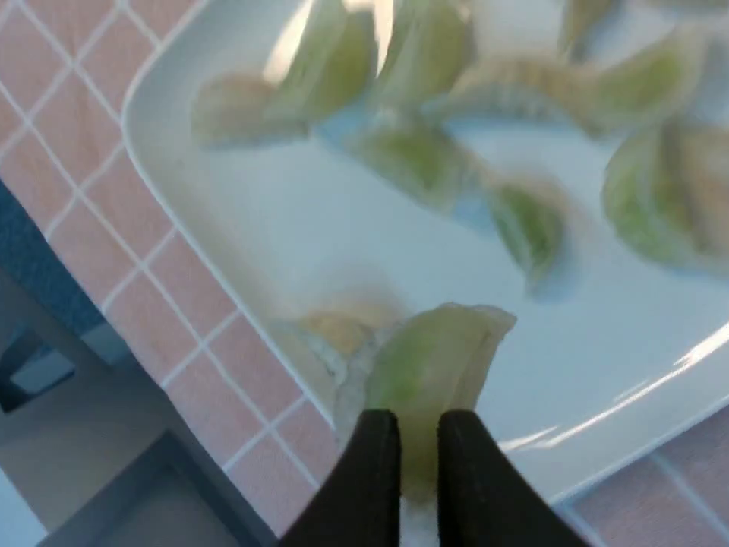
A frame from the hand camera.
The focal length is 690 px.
(1) Does the spot at pixel (592, 251) or the spot at pixel (277, 147) sit farther from the camera?
Solution: spot at pixel (277, 147)
(2) Does the spot at pixel (512, 344) or the spot at pixel (105, 188) sit farther from the camera?
Solution: spot at pixel (105, 188)
(3) How far away does the spot at pixel (266, 499) sit from the point where this was shot, in centimeters? Number only.
Solution: 29.1
(4) Tell me how far into the scene the spot at pixel (351, 42) sits, measured from the camera. Report lengths in centimeters. Number only.
Solution: 25.6
(5) Depth to the spot at pixel (493, 392), please. Report lengths in centimeters. Number only.
Solution: 26.4
